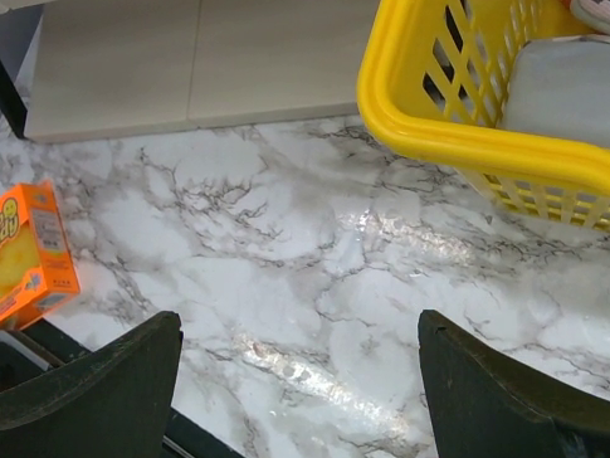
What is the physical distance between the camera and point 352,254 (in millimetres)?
428

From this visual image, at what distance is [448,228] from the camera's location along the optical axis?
400 mm

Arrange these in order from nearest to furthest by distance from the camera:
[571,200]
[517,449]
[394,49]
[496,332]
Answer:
[517,449], [394,49], [571,200], [496,332]

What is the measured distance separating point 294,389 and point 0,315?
337 millimetres

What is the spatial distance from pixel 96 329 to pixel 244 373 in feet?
0.617

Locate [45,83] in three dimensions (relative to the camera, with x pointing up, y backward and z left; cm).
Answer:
(16.9, -58.7, 30.1)

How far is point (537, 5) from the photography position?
1.157 feet

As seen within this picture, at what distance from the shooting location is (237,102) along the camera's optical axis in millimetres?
475

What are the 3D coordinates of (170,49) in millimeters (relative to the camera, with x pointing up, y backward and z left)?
(184, -520, 138)

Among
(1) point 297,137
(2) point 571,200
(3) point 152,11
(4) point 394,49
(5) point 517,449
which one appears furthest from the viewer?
(3) point 152,11

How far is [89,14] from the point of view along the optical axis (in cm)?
57.7

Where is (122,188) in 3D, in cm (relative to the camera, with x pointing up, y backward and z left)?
(4.4, -54.8, 19.9)

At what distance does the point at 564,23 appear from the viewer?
0.375 meters

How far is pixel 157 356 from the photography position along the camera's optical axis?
124 mm

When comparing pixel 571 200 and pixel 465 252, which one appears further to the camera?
pixel 465 252

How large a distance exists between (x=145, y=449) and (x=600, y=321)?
1.118 ft

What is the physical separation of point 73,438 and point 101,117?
0.518m

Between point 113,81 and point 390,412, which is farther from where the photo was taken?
point 113,81

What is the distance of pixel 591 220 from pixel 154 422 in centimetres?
29.6

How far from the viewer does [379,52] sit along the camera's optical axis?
0.598 ft

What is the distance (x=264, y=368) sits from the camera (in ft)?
1.452

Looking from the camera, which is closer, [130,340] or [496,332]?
[130,340]

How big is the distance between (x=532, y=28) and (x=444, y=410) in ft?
1.079
